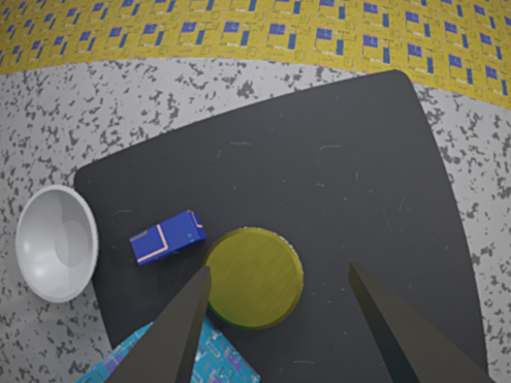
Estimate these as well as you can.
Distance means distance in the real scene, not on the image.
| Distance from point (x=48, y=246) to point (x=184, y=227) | 18 centimeters |
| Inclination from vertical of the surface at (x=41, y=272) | 44° |
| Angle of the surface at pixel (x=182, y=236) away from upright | 90° |
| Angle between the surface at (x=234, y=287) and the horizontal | 0° |
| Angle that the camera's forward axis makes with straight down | 11° |
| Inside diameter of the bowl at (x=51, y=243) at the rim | 11 centimeters |
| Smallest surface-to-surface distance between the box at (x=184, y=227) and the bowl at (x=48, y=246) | 3 centimeters |
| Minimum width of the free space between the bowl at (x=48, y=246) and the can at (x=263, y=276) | 10 centimeters |
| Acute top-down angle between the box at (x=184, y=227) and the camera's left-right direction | 23° |
